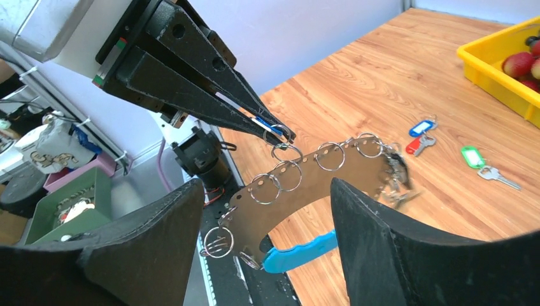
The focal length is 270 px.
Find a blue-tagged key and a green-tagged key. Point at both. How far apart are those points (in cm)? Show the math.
Blue-tagged key: at (426, 124), depth ≈ 51.2 cm
Green-tagged key: at (475, 160), depth ≈ 42.8 cm
Offset across the image ≈ 7.2 cm
Depth offset = 51.2 - 42.8 = 8.4 cm
Straight-line distance = √(offset across the image² + depth offset²) = √(7.2² + 8.4²) = 11.1 cm
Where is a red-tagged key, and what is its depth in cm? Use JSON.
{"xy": [413, 146], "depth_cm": 49.2}
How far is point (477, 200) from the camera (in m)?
0.390
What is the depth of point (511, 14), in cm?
62.5
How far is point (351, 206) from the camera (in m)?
0.108
